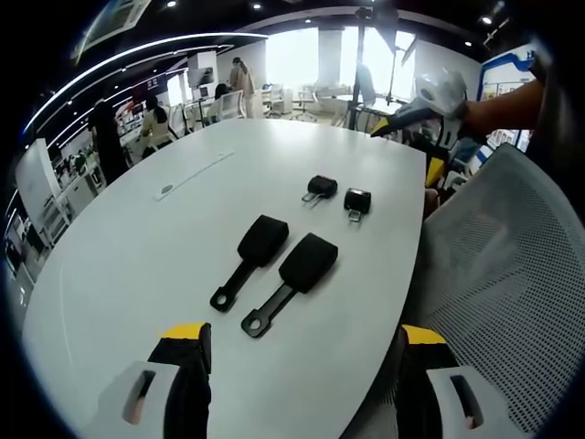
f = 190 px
The estimated depth of the spot at <245, 92> from the camera is 93 inches.
Taking depth into account, the spot at <245, 92> and the spot at <297, 65> are 68 inches apart.
In this photo, of the spot at <251, 194> and the spot at <179, 267>, the more distant one is the spot at <251, 194>.
